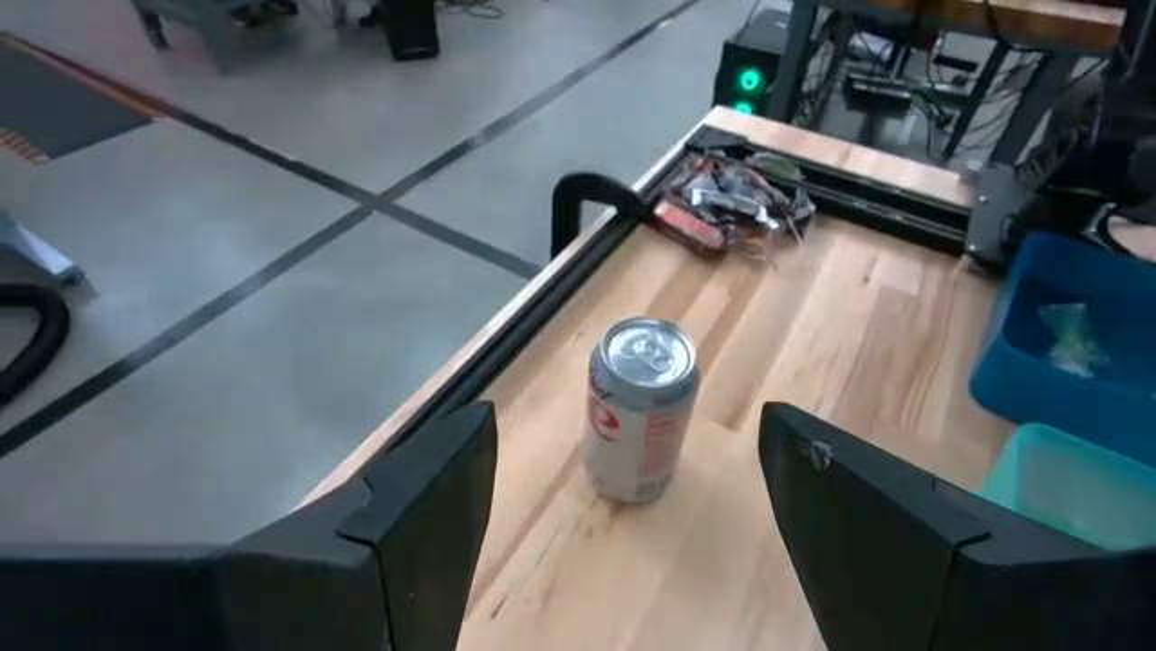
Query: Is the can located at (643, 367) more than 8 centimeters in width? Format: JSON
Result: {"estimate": false}
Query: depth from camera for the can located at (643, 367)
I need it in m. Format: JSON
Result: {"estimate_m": 0.326}
